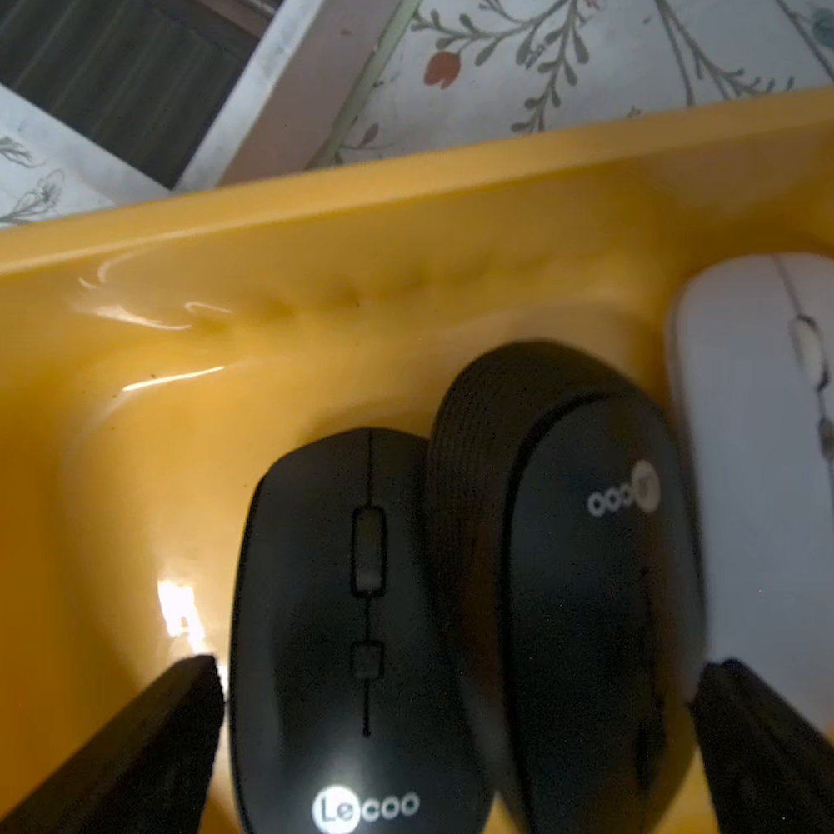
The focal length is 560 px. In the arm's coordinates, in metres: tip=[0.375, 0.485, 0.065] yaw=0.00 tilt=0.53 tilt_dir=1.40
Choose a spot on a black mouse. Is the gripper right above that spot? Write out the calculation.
Black mouse: pixel (365, 793)
Where the gripper would land: (471, 689)
Offset right in the picture ≈ -0.018 m
Offset up in the picture ≈ -0.022 m
Picture right, in the arm's axes = (cos(yaw), sin(yaw)) = (cos(0.00), sin(0.00)) = (1.000, 0.000)
Picture up, in the arm's axes = (-sin(yaw), cos(yaw)) = (0.000, 1.000)
Move = offset right × picture right + offset up × picture up = -0.018 × (1.000, 0.000) + (-0.022) × (0.000, 1.000) = (-0.018, -0.022) m
Goal = tip + move = (0.375, 0.485) + (-0.018, -0.022) = (0.357, 0.463) m
Distance to move = √((-0.018)² + (-0.022)²) = 0.028 m
Lined up (within 0.02 m)? 0.028 ≥ 0.02, so no
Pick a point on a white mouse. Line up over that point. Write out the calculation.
White mouse: pixel (792, 397)
Where the gripper would land: (471, 689)
Offset right in the picture ≈ 0.074 m
Offset up in the picture ≈ 0.048 m
Picture right, in the arm's axes = (cos(yaw), sin(yaw)) = (cos(0.00), sin(0.00)) = (1.000, 0.000)
Picture up, in the arm's axes = (-sin(yaw), cos(yaw)) = (0.000, 1.000)
Move = offset right × picture right + offset up × picture up = 0.074 × (1.000, 0.000) + 0.048 × (0.000, 1.000) = (0.074, 0.048) m
Goal = tip + move = (0.375, 0.485) + (0.074, 0.048) = (0.449, 0.533) m
Distance to move = √(0.074² + 0.048²) = 0.088 m
Already lined up (within 0.02 m)? 0.088 ≥ 0.02, so no
